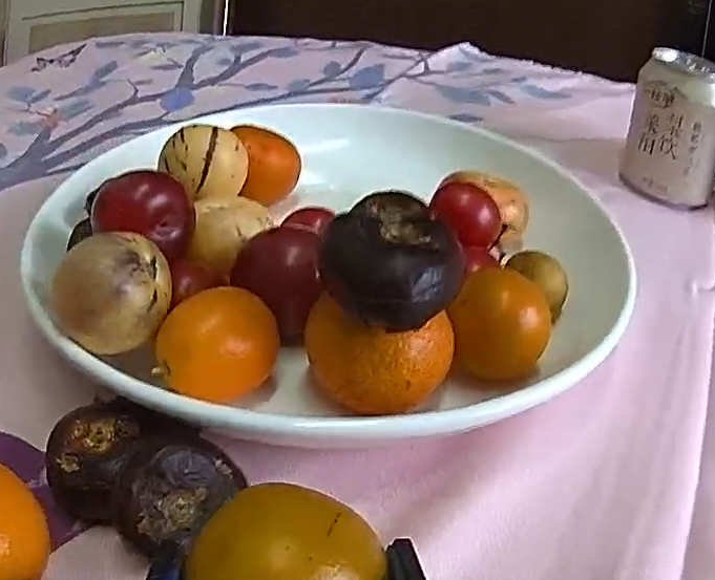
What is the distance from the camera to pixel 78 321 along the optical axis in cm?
18.6

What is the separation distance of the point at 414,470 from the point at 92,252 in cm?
12.3

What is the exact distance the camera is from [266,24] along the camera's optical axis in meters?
1.192

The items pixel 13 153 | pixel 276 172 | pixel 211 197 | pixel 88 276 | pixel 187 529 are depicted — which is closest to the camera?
pixel 187 529

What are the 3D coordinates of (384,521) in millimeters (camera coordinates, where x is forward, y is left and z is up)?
(185, -9, -69)

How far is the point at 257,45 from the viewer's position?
1.959ft

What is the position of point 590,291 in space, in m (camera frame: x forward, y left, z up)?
(0.252, -0.095, 0.002)

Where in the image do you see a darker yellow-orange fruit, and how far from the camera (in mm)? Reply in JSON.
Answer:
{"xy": [285, 579], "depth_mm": 97}

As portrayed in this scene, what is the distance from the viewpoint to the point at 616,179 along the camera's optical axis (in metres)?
0.404

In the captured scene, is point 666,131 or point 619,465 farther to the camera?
point 666,131

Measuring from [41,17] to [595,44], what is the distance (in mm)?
1141

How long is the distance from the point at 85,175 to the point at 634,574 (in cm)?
28.7

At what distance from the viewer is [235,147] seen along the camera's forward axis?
10.93 inches

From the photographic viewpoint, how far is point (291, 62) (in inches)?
21.86

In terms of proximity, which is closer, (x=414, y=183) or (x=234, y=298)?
(x=234, y=298)

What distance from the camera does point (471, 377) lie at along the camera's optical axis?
8.66 inches

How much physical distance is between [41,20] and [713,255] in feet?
4.627

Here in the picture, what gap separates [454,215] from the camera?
0.858ft
